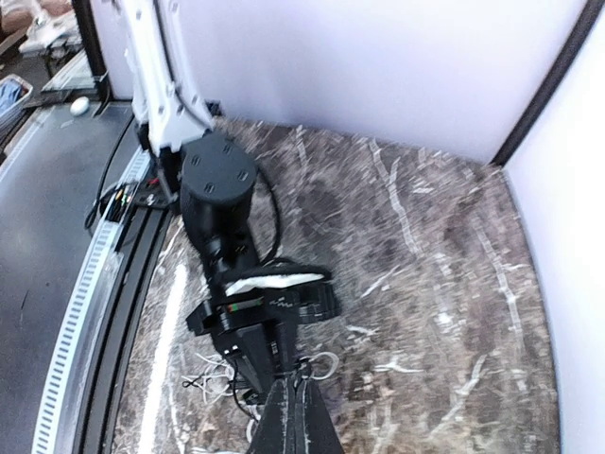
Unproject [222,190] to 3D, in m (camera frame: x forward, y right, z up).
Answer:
(0.232, -0.052, 0.027)

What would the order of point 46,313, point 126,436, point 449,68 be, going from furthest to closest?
point 449,68, point 46,313, point 126,436

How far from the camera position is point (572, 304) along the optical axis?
0.440 metres

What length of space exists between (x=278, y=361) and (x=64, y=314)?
36.3 cm

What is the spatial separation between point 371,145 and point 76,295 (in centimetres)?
63.0

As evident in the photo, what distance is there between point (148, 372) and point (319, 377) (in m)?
0.232

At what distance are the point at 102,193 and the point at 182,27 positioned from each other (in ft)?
1.178

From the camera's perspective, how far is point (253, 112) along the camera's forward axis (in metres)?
0.709

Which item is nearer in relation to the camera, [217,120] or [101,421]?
[101,421]

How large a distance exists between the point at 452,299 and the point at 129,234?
543 mm

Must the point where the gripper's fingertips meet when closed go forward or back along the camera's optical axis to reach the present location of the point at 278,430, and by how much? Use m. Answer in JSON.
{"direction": "back", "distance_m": 0.028}

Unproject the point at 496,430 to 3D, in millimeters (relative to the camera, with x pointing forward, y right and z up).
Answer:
(362, 313, -312)

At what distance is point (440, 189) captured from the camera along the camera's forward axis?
61.9cm

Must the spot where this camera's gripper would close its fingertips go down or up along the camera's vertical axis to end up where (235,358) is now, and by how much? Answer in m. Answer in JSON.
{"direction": "down", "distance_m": 0.067}

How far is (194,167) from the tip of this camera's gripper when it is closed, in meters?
0.189

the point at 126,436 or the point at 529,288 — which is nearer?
the point at 126,436

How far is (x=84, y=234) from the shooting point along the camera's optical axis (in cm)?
47.4

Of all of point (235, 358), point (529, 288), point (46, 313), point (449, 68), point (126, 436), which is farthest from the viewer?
point (449, 68)

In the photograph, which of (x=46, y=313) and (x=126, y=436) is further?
(x=46, y=313)

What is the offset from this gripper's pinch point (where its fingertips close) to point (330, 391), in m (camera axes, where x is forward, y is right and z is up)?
(0.299, 0.048, -0.165)

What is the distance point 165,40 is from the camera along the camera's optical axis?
0.826 ft

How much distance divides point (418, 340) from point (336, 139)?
43.0 centimetres

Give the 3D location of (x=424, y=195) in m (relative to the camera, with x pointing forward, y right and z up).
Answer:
(0.603, 0.259, 0.064)

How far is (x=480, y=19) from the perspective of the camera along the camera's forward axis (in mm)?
458

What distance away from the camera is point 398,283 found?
49.2cm

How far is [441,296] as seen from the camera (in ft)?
1.593

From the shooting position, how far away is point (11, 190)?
503 millimetres
